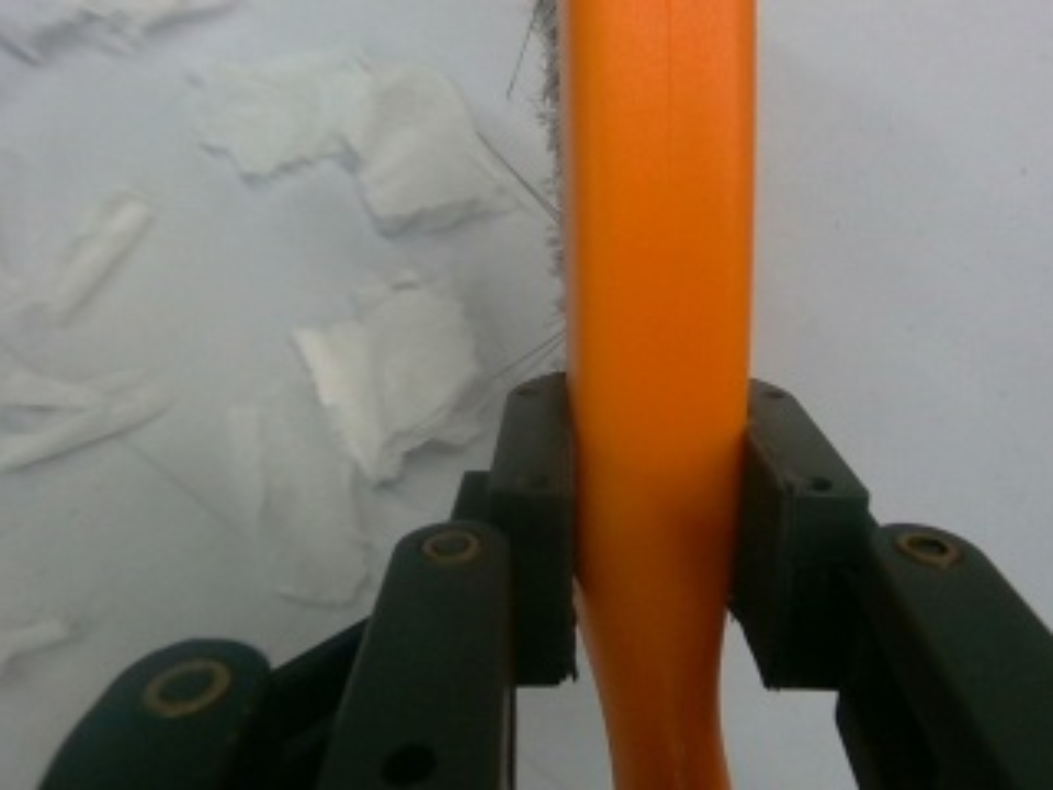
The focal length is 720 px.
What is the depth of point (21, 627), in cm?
17.1
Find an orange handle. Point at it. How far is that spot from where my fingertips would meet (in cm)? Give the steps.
Where the fingertips would meet: pixel (637, 449), depth ≈ 11.2 cm
Orange handle: pixel (656, 57), depth ≈ 7.8 cm
Forward = object depth - fingertip depth = 7.8 - 11.2 = -3.4 cm
Right of the fingertips ≈ -0.1 cm
Down from the fingertips ≈ -4.5 cm
Straight-line distance = √(forward² + right² + down²) = √((-3.4)² + (-0.1)² + (-4.5)²) = 5.6 cm
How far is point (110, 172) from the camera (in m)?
0.195
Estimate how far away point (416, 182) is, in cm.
19.9
